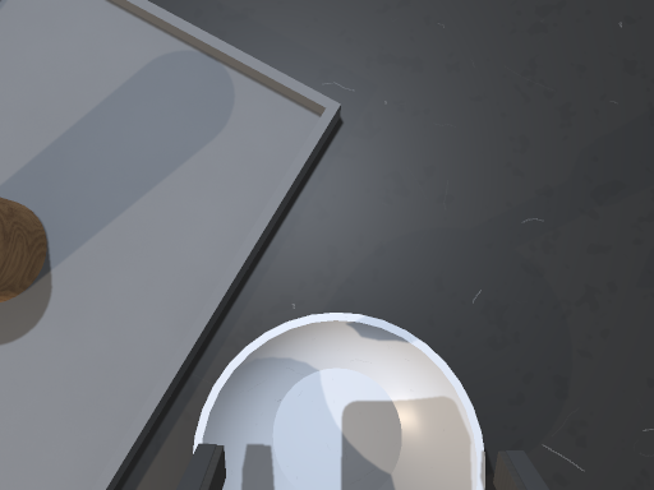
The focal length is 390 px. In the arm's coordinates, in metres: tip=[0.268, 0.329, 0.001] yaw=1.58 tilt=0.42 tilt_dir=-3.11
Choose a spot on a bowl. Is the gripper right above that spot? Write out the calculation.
Bowl: at (342, 411)
Going straight down, the gripper lands at: (352, 414)
Offset right in the image ≈ -0.004 m
Offset up in the image ≈ 0.002 m
Image right, in the arm's axes = (cos(yaw), sin(yaw)) = (cos(1.58), sin(1.58)) = (-0.009, 1.000)
Image up, in the arm's axes = (-sin(yaw), cos(yaw)) = (-1.000, -0.009)
Move = offset right × image right + offset up × image up = -0.004 × (-0.009, 1.000) + 0.002 × (-1.000, -0.009) = (-0.002, -0.004) m
New position = tip + move = (0.268, 0.329) + (-0.002, -0.004) = (0.266, 0.325) m
Length of the move = √((-0.002)² + (-0.004)²) = 0.004 m
Lined up (within 0.02 m)? 0.004 < 0.02, so yes
